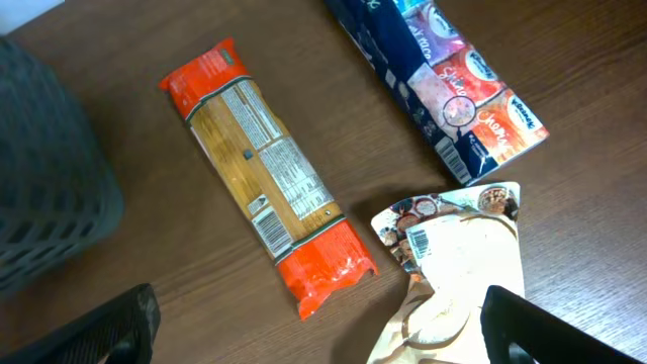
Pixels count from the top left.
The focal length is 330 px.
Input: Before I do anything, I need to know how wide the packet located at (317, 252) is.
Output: ~83 mm
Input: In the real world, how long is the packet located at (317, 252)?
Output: ~282 mm
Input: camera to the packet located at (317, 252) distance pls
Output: ~305 mm
